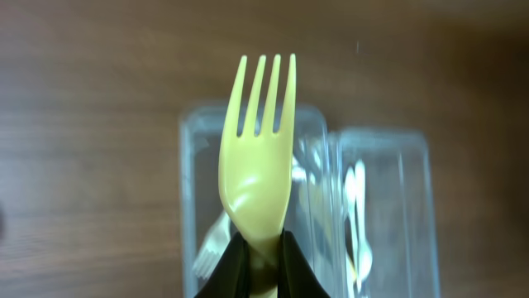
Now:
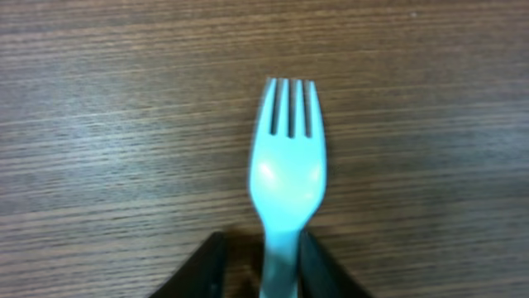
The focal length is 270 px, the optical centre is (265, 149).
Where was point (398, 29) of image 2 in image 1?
[116, 59]
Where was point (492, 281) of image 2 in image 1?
[145, 156]
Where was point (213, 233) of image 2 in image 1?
on the gripper
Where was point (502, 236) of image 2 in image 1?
[151, 141]
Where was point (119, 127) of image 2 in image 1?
out of view
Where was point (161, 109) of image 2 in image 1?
out of view
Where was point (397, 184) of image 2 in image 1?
[108, 118]
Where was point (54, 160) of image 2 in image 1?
out of view
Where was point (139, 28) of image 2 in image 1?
out of view
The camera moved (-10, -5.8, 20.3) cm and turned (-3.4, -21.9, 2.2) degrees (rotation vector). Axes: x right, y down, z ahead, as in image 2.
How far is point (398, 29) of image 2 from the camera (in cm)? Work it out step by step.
Match in image 1: (116, 59)
Lens distortion: small
With the camera's turn undone = (116, 59) rotated by (3.4, 21.9, -2.2) degrees = (227, 56)
Disparity in x = 227 - 398 = -171 px
Pixels from centre = 227 - 265 = -38 px
Depth = (focal length * move right - pixels from centre * move ahead) / disparity = (270 * (-10) - (-38) * 20.3) / (-171) = (-2700 - (-771.4)) / (-171) = -1928.6 / (-171) = 11.3 cm
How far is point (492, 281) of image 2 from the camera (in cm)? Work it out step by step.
Match in image 1: (145, 156)
Lens distortion: small
With the camera's turn undone = (145, 156) rotated by (3.4, 21.9, -2.2) degrees = (255, 142)
Disparity in x = 255 - 492 = -237 px
Pixels from centre = 255 - 265 = -10 px
Depth = (focal length * move right - pixels from centre * move ahead) / disparity = (270 * (-10) - (-10) * 20.3) / (-237) = (-2700 - (-203)) / (-237) = -2497 / (-237) = 10.5 cm
